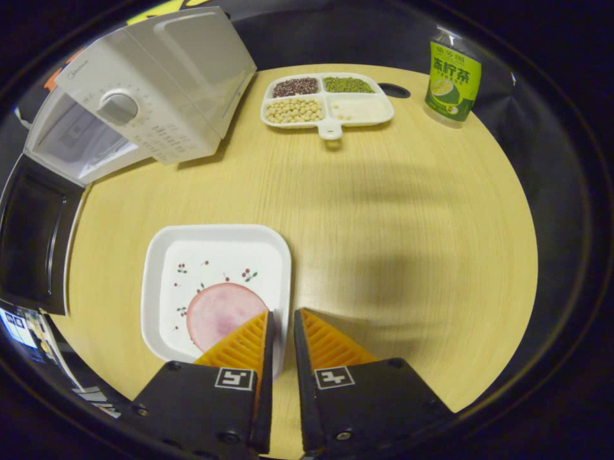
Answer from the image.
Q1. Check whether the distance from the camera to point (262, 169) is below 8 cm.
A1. No.

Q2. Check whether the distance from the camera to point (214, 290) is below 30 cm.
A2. Yes.

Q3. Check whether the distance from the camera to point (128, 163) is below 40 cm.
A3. Yes.

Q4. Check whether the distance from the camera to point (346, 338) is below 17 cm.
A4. Yes.

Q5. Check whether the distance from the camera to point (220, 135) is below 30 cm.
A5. Yes.

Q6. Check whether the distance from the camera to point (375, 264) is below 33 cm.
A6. Yes.

